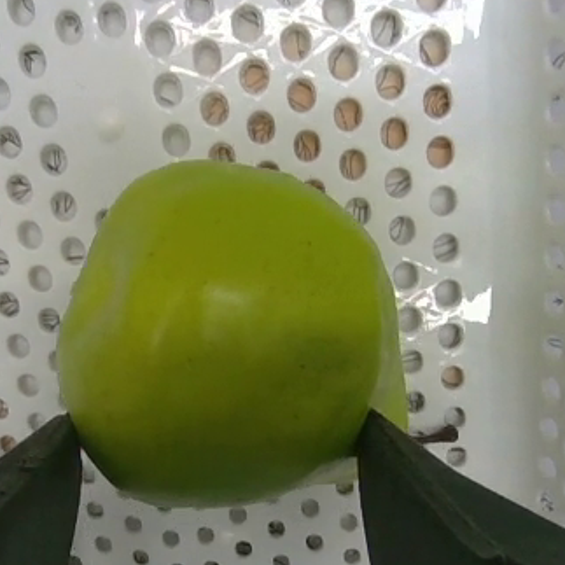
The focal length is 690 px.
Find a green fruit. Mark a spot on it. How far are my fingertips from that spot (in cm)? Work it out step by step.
Where the fingertips would meet: at (221, 433), depth ≈ 14.9 cm
Green fruit: at (230, 345), depth ≈ 12.2 cm
Forward = object depth − fingertip depth = 12.2 − 14.9 = -2.7 cm
Right of the fingertips ≈ 0.2 cm
Down from the fingertips ≈ -1.9 cm
Straight-line distance = √(forward² + right² + down²) = √((-2.7)² + 0.2² + (-1.9)²) = 3.3 cm
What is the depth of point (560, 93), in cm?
14.7
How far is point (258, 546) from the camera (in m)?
0.206
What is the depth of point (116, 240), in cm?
13.0
